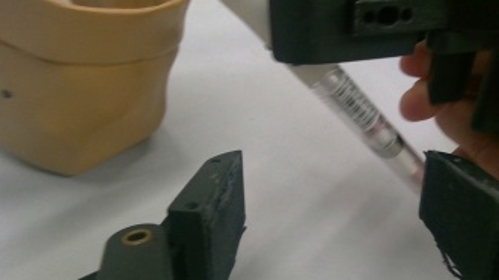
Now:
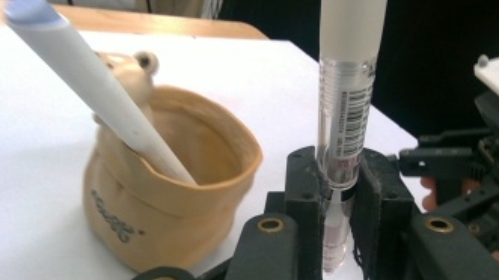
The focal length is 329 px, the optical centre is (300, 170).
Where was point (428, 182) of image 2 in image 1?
[418, 69]
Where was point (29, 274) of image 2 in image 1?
out of view
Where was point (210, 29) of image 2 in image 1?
out of view
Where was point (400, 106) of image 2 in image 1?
hidden
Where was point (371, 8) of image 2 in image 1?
out of view
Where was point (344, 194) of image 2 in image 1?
moved
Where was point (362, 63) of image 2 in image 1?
moved
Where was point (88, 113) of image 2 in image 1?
out of view
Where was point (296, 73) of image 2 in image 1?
out of view
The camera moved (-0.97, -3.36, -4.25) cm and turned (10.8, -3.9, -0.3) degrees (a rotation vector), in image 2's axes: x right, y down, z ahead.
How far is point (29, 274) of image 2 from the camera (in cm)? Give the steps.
Same point in image 1: out of view, so can't triangulate
Estimated depth ≈ 15.6 cm
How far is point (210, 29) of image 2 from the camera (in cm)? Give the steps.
Same point in image 1: out of view, so can't triangulate
Estimated depth ≈ 51.7 cm
